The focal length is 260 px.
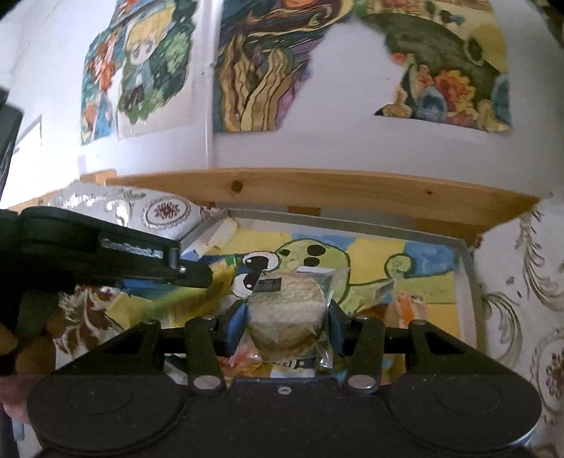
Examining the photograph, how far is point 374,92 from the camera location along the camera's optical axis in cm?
34.7

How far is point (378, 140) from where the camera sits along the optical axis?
37.2cm

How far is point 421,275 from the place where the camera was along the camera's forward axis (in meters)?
0.276

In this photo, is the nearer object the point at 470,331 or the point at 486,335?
the point at 486,335

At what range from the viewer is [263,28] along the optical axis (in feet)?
1.169

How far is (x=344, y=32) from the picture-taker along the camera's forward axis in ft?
1.055

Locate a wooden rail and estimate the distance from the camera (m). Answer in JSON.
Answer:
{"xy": [317, 192], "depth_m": 0.366}

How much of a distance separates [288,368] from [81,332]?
25.3 centimetres

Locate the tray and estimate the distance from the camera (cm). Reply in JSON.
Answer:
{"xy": [467, 268], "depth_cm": 24.3}

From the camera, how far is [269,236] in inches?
14.94

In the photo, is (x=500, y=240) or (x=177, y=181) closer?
(x=500, y=240)

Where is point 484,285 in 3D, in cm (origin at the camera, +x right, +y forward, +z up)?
(20.5, 21.1, -4.4)

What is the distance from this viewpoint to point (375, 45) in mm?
315

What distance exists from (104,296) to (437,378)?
13.15 inches

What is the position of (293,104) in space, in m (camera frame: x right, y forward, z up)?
(0.014, 0.395, 0.229)

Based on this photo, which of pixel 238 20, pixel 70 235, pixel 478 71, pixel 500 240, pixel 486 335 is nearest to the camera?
pixel 70 235

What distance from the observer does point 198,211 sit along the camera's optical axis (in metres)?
0.397

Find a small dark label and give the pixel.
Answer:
[270,284]

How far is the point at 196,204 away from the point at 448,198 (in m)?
0.395

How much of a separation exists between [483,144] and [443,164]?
85 mm
